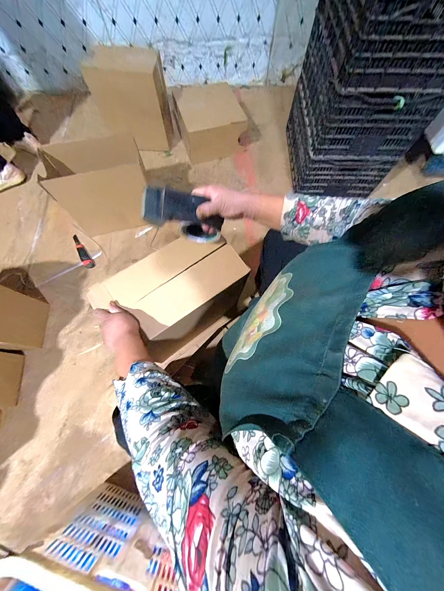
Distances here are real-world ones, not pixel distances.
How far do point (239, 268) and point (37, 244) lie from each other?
107.9 centimetres

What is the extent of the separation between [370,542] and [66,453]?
0.968m

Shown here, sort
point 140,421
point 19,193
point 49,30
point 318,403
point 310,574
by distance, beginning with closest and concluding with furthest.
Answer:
point 310,574 < point 318,403 < point 140,421 < point 19,193 < point 49,30

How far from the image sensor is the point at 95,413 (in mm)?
760

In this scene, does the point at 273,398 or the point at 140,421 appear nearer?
the point at 273,398

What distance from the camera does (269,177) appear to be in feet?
4.655

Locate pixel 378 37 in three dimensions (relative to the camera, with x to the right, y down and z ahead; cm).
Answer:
(42.8, -70.5, 57.2)

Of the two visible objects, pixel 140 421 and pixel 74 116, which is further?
pixel 74 116

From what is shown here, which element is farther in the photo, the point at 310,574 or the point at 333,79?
the point at 333,79

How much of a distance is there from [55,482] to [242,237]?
1.138 meters

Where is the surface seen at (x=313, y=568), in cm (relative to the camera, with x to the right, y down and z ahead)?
(4.1, 12.2, 9.3)

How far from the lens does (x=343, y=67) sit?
0.636 metres

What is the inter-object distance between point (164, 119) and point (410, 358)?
4.838 ft

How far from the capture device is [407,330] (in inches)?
5.89

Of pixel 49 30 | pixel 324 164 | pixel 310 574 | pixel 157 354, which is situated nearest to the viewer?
pixel 310 574

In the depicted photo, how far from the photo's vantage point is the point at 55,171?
2.900ft

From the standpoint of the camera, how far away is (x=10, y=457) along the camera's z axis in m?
0.712

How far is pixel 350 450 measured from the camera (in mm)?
111

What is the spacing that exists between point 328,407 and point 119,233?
3.603 feet

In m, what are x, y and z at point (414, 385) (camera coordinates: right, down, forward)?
(0.103, 0.048, 0.112)

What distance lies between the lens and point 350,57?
24.15 inches

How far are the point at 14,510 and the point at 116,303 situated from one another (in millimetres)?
789

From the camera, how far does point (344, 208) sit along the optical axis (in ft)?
1.179
